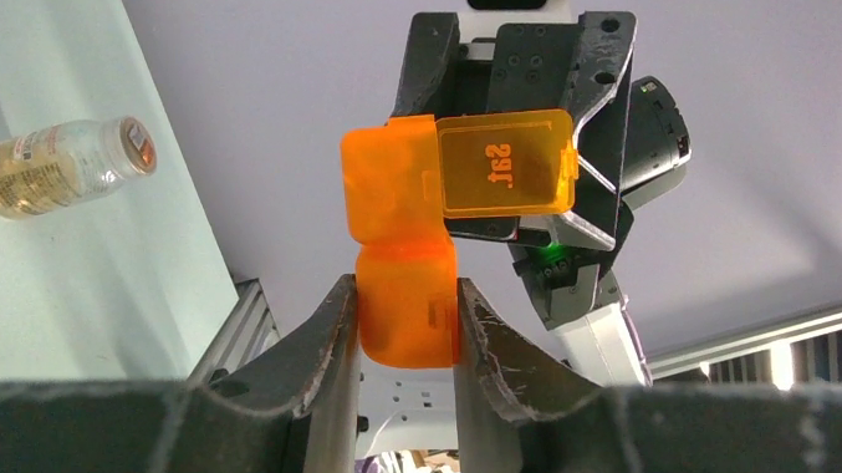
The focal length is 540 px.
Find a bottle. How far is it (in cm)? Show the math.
Location: (56, 167)
Opposite edges: (50, 127), (72, 203)
Span in pixels = sqrt((72 - 50)^2 + (203 - 127)^2) = 79 px
Real span: about 4.8 cm
Distance = focal length * real span / span in pixels = 540 * 4.8 / 79 = 32.8 cm
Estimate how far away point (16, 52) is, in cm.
39.2
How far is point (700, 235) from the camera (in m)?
0.789
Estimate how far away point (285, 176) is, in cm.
73.2
